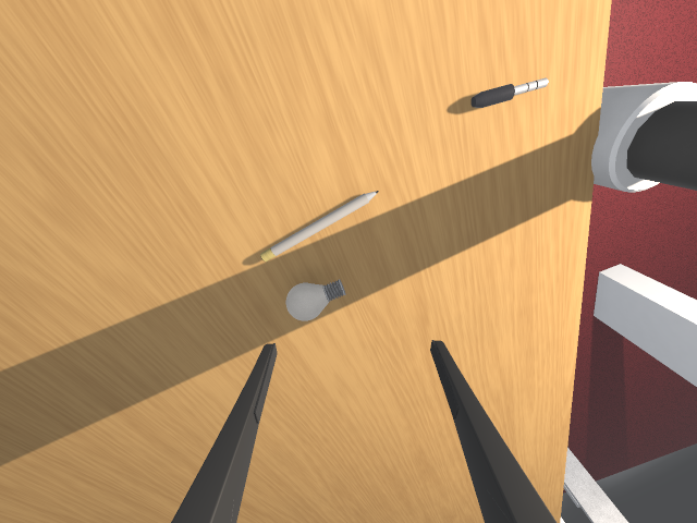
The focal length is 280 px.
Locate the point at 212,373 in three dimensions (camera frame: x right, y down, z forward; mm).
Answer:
(-150, 124, 313)

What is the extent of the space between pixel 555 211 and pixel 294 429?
1.345 feet

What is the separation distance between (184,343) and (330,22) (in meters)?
0.30

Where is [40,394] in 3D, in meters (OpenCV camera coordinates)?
(-0.314, 0.136, 0.288)

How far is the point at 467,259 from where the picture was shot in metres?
0.30

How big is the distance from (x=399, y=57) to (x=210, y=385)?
365 millimetres

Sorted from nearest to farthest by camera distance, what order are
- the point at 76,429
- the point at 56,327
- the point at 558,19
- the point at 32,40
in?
the point at 32,40 < the point at 558,19 < the point at 56,327 < the point at 76,429

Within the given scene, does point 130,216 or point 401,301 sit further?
point 401,301

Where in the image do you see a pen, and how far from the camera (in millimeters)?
[317,226], 243 millimeters

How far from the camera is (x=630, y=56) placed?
1.12 m

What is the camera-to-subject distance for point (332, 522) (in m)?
0.54

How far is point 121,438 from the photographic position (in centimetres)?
33.7

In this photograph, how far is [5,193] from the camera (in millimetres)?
202

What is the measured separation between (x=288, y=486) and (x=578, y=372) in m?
2.52

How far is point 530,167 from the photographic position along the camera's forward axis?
10.22 inches

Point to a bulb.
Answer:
(312, 299)

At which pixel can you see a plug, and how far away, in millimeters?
(504, 93), 215 millimeters

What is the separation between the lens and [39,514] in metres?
0.38

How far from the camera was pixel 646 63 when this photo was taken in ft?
3.75

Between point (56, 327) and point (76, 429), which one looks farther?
point (76, 429)
